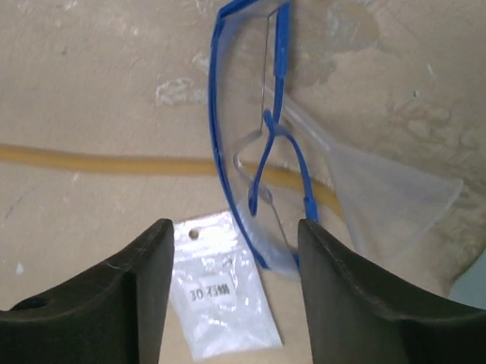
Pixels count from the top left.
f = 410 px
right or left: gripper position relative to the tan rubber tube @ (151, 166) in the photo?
right
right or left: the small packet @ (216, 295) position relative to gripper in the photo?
left
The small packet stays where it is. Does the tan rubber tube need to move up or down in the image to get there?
down
